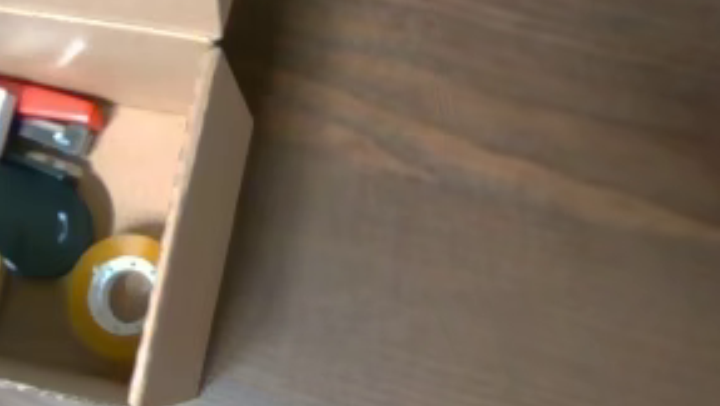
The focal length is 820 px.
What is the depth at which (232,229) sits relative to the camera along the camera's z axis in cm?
37.8

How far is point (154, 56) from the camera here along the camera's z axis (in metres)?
0.32

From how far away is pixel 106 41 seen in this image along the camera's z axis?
1.015 feet

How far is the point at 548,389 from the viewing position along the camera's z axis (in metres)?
0.36

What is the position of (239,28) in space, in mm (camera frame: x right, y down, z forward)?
(-59, -84, 397)

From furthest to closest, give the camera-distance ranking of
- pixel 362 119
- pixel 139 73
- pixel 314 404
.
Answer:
1. pixel 362 119
2. pixel 314 404
3. pixel 139 73

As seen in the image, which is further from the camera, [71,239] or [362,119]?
[362,119]

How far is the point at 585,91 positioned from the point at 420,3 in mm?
87

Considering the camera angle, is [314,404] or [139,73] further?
[314,404]

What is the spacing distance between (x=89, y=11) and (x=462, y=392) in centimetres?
22.3

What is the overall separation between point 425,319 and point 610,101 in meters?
0.13

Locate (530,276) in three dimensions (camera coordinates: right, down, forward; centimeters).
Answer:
(7.5, 3.4, 37.4)

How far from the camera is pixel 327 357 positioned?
36.7 centimetres

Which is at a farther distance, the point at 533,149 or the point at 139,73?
the point at 533,149

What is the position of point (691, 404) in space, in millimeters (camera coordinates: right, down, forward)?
(142, 88, 363)

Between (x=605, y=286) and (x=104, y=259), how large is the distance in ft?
0.73

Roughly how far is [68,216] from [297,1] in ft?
0.49

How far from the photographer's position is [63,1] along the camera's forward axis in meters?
0.30

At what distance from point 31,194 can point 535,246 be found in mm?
229

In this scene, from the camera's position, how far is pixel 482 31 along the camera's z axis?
396mm

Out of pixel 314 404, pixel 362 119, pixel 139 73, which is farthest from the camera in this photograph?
pixel 362 119

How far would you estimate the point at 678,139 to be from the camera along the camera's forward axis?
385 mm

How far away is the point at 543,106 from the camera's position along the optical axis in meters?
0.39
